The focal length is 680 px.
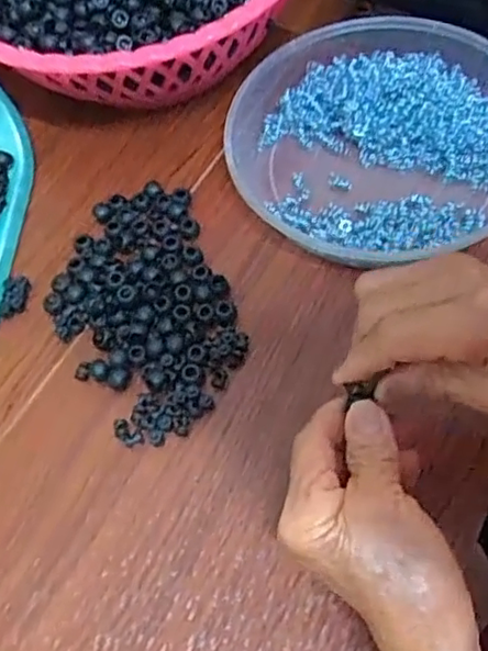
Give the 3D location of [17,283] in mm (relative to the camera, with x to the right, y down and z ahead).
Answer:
(-165, -31, 500)

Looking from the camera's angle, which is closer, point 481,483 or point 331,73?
point 481,483

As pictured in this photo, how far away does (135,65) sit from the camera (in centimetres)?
46.8

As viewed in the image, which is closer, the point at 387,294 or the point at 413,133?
the point at 387,294

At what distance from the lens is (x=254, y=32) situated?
515mm

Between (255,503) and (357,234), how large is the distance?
0.199 meters

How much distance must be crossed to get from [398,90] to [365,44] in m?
0.073

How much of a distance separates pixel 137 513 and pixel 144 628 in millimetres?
65

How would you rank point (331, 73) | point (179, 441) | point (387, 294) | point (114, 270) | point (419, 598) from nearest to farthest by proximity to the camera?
1. point (419, 598)
2. point (387, 294)
3. point (179, 441)
4. point (114, 270)
5. point (331, 73)

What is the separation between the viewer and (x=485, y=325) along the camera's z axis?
279 mm

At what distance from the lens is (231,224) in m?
0.516

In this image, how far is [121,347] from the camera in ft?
1.521

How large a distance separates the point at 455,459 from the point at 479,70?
1.083 ft

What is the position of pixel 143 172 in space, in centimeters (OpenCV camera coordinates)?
(-8.2, -12.5, 55.5)

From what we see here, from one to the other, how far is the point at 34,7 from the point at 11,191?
0.139 m

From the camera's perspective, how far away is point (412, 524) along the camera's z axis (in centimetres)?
28.6

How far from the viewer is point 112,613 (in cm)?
39.8

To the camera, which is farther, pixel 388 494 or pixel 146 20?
pixel 146 20

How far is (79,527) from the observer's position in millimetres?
421

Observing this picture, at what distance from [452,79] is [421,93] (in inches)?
1.78

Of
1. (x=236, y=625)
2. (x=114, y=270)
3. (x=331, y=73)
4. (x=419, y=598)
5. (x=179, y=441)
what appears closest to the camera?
(x=419, y=598)

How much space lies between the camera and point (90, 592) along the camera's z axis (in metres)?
0.404

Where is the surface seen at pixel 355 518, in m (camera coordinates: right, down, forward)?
(0.046, 0.080, 0.283)
